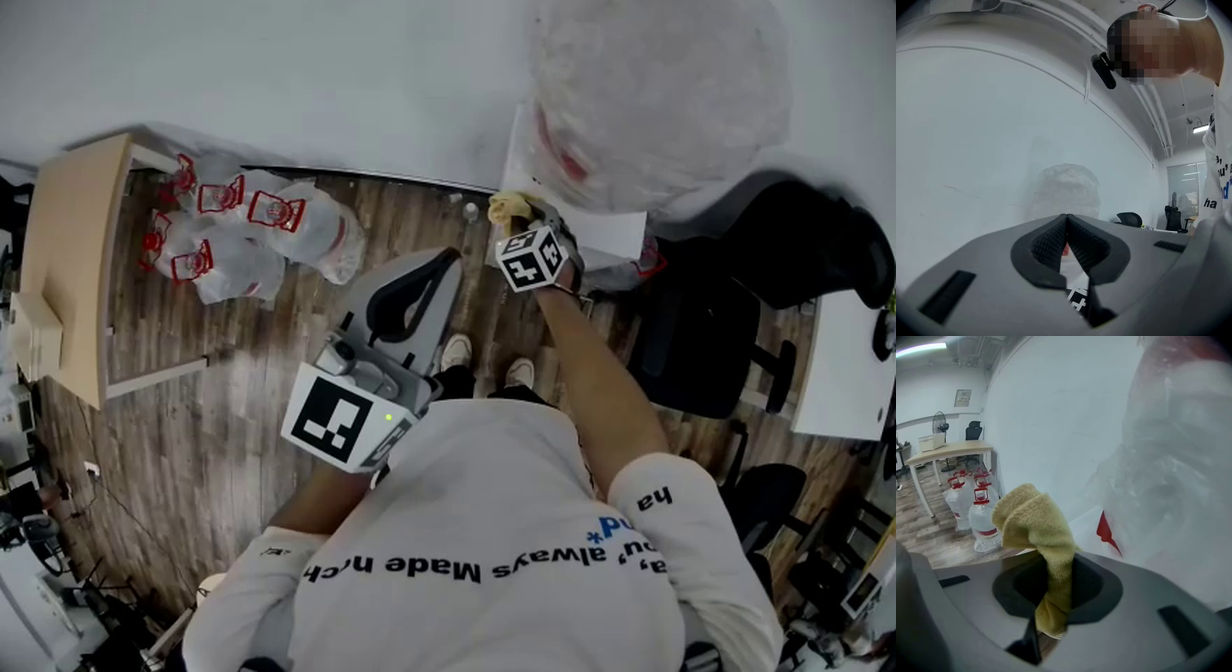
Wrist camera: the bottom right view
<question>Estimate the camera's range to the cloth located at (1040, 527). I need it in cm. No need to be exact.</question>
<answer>around 8cm</answer>
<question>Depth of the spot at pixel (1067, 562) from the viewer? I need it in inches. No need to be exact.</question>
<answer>around 3in</answer>
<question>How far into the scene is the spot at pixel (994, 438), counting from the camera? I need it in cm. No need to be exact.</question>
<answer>around 98cm</answer>
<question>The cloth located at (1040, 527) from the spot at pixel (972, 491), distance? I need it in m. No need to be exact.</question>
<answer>around 1.04m</answer>
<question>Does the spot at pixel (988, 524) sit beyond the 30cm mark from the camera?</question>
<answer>yes</answer>
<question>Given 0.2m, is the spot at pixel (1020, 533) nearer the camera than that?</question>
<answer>yes</answer>
